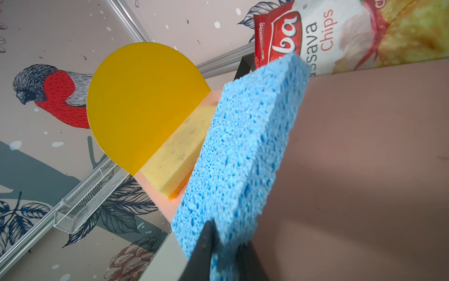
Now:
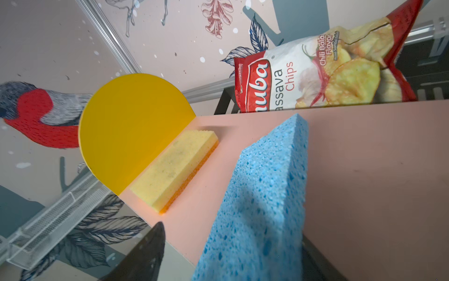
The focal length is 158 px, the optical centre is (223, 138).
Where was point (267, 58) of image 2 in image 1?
[297, 9]
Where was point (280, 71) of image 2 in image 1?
[315, 24]
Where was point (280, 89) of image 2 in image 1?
[314, 50]
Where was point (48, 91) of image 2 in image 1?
[69, 72]
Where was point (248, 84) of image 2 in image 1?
[271, 48]
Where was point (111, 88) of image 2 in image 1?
[115, 61]
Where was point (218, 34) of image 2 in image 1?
out of view
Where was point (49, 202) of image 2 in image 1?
[83, 177]
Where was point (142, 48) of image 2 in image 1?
[153, 18]
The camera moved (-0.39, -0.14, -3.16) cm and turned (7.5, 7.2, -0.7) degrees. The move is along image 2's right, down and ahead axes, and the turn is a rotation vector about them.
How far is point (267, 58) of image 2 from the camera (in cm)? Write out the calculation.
In image 1: (297, 9)
Lens distortion: small, but non-square pixels can throw off triangulation
Depth ≈ 27.9 cm
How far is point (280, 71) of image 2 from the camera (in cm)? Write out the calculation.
In image 1: (315, 24)
Lens distortion: small, but non-square pixels can throw off triangulation
Depth ≈ 26.6 cm
